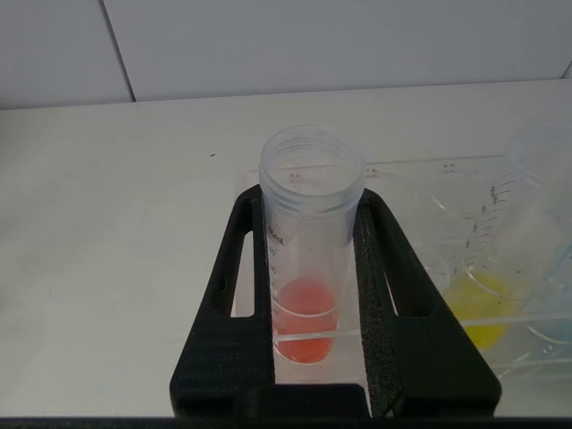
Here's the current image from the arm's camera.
**Question:** What's the distance between the surface at (70,22) and the surface at (4,116), in centimetres? Just the number.
**Answer:** 11

**Question:** How far into the scene is the surface at (117,314), counting from the camera, in centimetres? Just the number.
**Answer:** 21

**Question:** Estimate depth: the surface at (176,137). Use centimetres. Just the number.
**Answer:** 31

**Question:** Give an estimate of the distance between the surface at (455,407) and the surface at (117,314). Use centimetres. Just the number.
**Answer:** 20

**Question:** Depth comparison between the surface at (455,407) and the surface at (4,116): which is farther?
**Answer:** surface at (4,116)

**Question:** The surface at (70,22) is how far from the camera, in centimetres? Just the number.
**Answer:** 29

**Question:** How far is the surface at (135,226) from the surface at (176,137), in centimetres? Just the number.
**Answer:** 9

**Question:** What is the depth value of the surface at (142,148), in centimetres? Just the number.
**Answer:** 30

